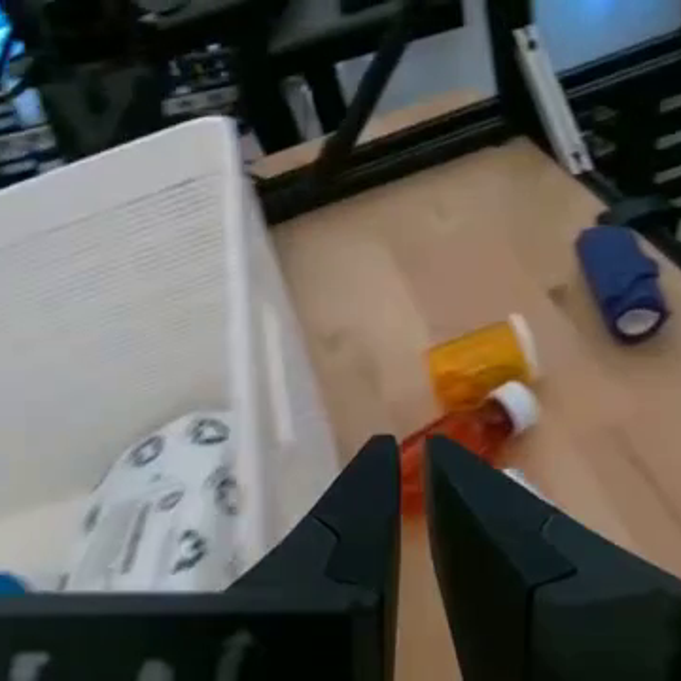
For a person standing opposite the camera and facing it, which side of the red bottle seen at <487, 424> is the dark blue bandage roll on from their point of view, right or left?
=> Left
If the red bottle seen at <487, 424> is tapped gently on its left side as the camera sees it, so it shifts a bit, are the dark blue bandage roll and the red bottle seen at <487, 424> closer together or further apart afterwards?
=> Closer together
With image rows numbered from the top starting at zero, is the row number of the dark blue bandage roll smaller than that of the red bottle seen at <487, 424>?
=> Yes
